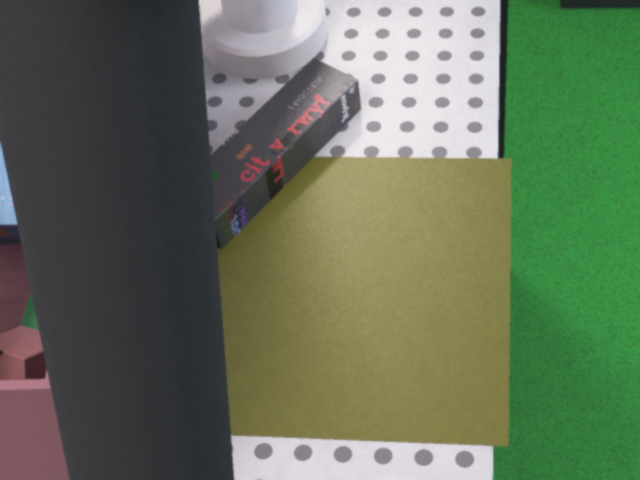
The distance separating the point at (563, 103) and the box at (279, 143) is roughly 43.4 inches.
Checking the box at (279, 143) against the point at (60, 270), the farther from the camera turns out to be the box at (279, 143).
Relative to the camera, the point at (563, 103) sits at a depth of 80.2 inches.
The camera sees the point at (397, 336) at a depth of 37.3 inches.
The point at (268, 202) is at a depth of 40.8 inches.
